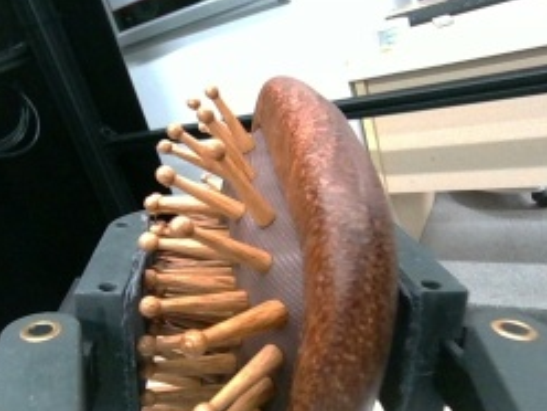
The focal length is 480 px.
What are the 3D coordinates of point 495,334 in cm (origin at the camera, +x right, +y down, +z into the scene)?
(3.2, 1.9, 7.6)

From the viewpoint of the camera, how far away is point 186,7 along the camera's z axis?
4.457 feet

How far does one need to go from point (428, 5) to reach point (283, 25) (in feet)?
1.48

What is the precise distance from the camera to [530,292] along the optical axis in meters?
1.42

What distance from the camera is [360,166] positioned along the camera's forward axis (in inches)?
3.08

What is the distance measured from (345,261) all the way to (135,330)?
3.9 centimetres

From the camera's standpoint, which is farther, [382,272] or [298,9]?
[298,9]

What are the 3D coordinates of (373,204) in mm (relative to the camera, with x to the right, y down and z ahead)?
(15, 0, 74)

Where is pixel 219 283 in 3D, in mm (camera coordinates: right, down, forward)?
(-11, 15, 93)

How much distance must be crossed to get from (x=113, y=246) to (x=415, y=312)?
0.06 metres

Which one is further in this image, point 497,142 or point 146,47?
point 146,47

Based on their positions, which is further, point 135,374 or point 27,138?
point 27,138

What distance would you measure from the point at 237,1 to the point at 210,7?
85 millimetres

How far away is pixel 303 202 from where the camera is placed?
7.7cm

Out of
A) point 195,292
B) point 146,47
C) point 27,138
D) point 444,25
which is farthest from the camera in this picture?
point 146,47

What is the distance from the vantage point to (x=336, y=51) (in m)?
1.27

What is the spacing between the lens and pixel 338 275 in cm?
6.9

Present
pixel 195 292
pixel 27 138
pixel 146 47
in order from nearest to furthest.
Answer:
pixel 195 292, pixel 27 138, pixel 146 47

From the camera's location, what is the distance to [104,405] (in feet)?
0.26

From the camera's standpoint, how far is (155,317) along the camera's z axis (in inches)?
3.41

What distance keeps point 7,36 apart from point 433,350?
57.61 inches

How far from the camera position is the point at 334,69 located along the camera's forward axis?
129.2 cm

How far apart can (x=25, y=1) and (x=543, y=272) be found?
5.306 feet
